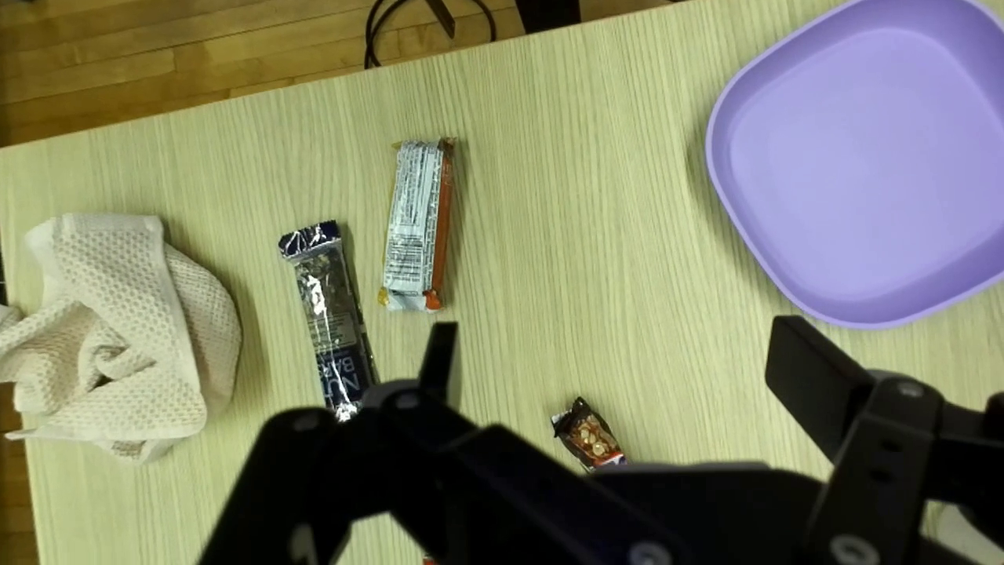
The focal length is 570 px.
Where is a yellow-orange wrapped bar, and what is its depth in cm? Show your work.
Position in the image: (416, 223)
Edges: (409, 310), (427, 140)
Size in pixels = sqrt((427 - 409)^2 + (310 - 140)^2) = 171 px
Physical size ≈ 11.7 cm
Depth = focal length * physical size / size in pixels = 570 * 11.7 / 171 = 39.0 cm
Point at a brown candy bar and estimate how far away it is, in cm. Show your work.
Position in the image: (588, 435)
Edges: (572, 454), (606, 423)
Size in pixels = sqrt((606 - 572)^2 + (454 - 423)^2) = 46 px
Physical size ≈ 3.1 cm
Depth = focal length * physical size / size in pixels = 570 * 3.1 / 46 = 38.4 cm
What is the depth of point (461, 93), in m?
0.413
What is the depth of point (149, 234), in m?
0.423
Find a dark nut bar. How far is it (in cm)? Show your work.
Position in the image: (330, 315)
Edges: (308, 328), (360, 312)
Size in pixels = sqrt((360 - 308)^2 + (328 - 312)^2) = 54 px
Physical size ≈ 3.7 cm
Depth = focal length * physical size / size in pixels = 570 * 3.7 / 54 = 39.1 cm
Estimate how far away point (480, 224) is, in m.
0.411
